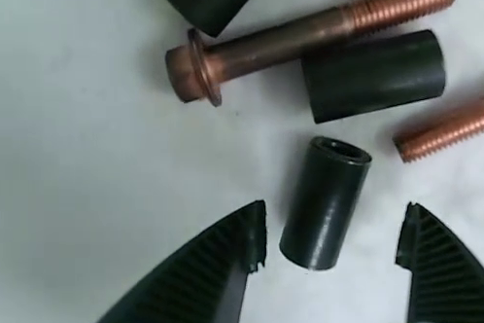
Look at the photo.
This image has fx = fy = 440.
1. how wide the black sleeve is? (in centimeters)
Around 1.8 cm.
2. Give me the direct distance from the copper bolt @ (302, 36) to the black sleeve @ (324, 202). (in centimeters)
Around 4.7 cm.
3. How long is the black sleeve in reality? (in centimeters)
Around 3.9 cm.
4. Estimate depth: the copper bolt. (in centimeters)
Around 11.7 cm.
